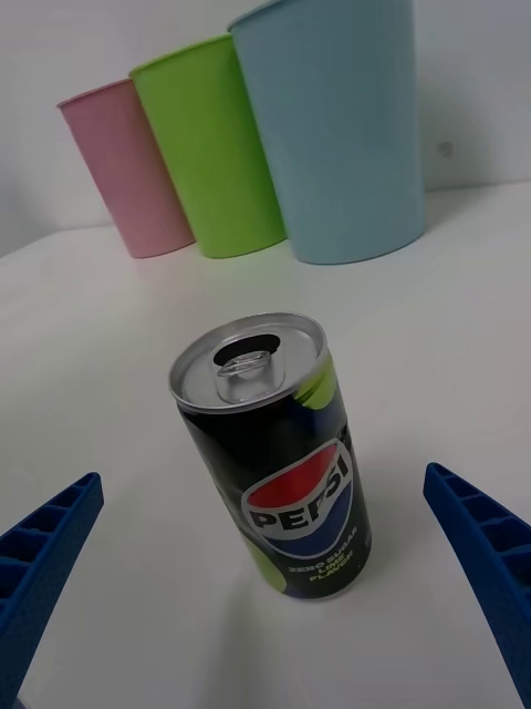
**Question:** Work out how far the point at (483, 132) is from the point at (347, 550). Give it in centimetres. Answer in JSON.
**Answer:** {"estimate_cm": 51.2}

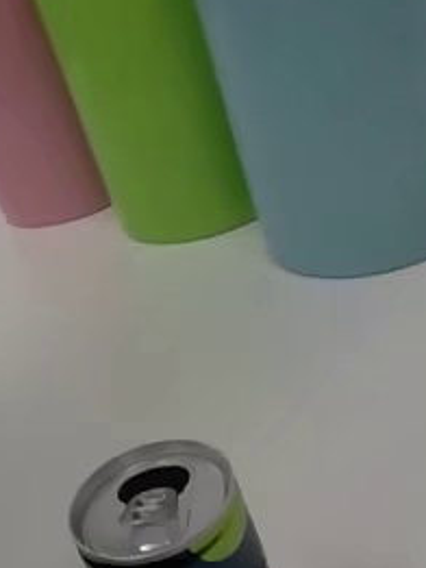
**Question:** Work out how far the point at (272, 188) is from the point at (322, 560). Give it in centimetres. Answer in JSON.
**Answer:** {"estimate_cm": 26.8}

